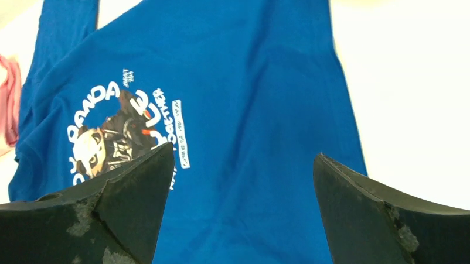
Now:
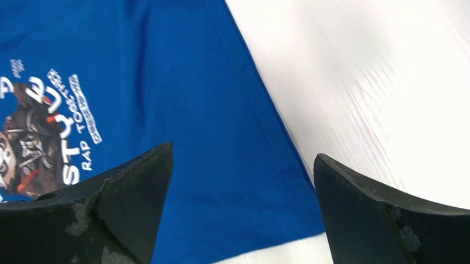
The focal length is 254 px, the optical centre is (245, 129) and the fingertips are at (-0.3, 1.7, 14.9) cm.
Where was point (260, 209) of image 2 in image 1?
out of view
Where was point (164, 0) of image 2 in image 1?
[285, 60]
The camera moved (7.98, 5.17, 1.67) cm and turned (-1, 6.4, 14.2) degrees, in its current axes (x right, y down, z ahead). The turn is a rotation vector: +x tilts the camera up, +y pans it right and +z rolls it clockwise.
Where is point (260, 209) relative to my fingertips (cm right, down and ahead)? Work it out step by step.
In image 1: out of view, so can't triangulate
Estimated depth ≈ 25.1 cm
Right of the camera = (x - centre x) × depth / focal length = (260 - 245) × 25.1 / 254 = 1.5 cm
Down from the camera = (y - centre y) × depth / focal length = (209 - 129) × 25.1 / 254 = 7.9 cm
Offset = (right, down, depth) - fingertips = (1.5, 7.9, 25.1) - (-0.3, 1.7, 14.9) = (1.8, 6.2, 10.2) cm
Between the fingers? no
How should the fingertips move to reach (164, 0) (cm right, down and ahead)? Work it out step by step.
In image 1: (285, 60)
Lens distortion: small
With the camera's turn undone = (285, 60) rotated by (1, -6.4, -14.2) degrees = (238, 52)
Disparity in x = 238 - 164 = 74 px
Pixels from centre = 238 - 245 = -7 px
Depth = (focal length × move right - pixels from centre × move ahead) / disparity = (254 × 7.98 - (-7) × 1.67) / 74 = (2026.92 - (-11.69)) / 74 = 2038.61 / 74 = 27.5 cm
Right of the camera = (x - centre x) × depth / focal length = (164 - 245) × 27.5 / 254 = -8.8 cm
Down from the camera = (y - centre y) × depth / focal length = (0 - 129) × 27.5 / 254 = -14.0 cm
Offset = (right, down, depth) - fingertips = (-8.8, -14.0, 27.5) - (-0.3, 1.7, 14.9) = (-8.5, -15.7, 12.6) cm
Between the fingers? no
